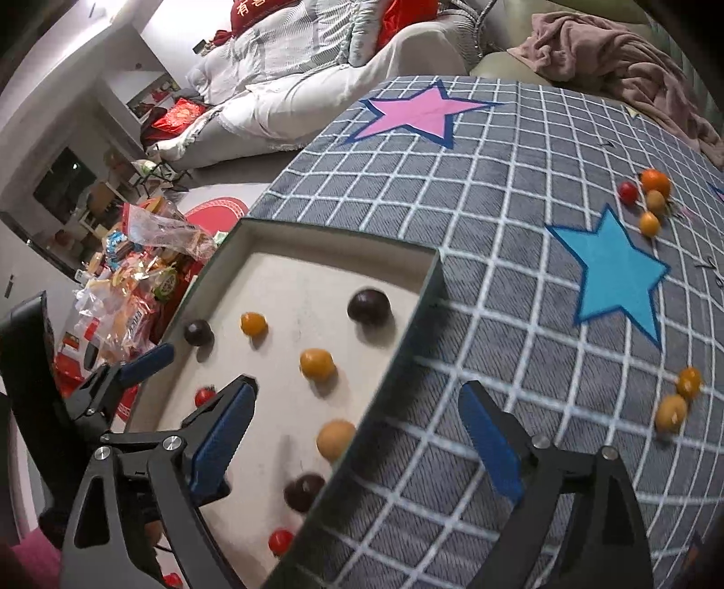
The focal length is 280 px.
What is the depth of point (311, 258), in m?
0.235
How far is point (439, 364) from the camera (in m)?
0.164
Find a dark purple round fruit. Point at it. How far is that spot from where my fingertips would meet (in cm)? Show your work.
Where the fingertips would meet: at (357, 386), depth ≈ 12.9 cm
Dark purple round fruit: at (368, 307), depth ≈ 17.5 cm
Forward = object depth - fingertip depth = 17.5 - 12.9 = 4.6 cm
Right of the fingertips ≈ 0.7 cm
Down from the fingertips ≈ -3.8 cm
Total distance = √(forward² + right² + down²) = √(4.6² + 0.7² + (-3.8)²) = 6.0 cm
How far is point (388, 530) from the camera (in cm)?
12.7
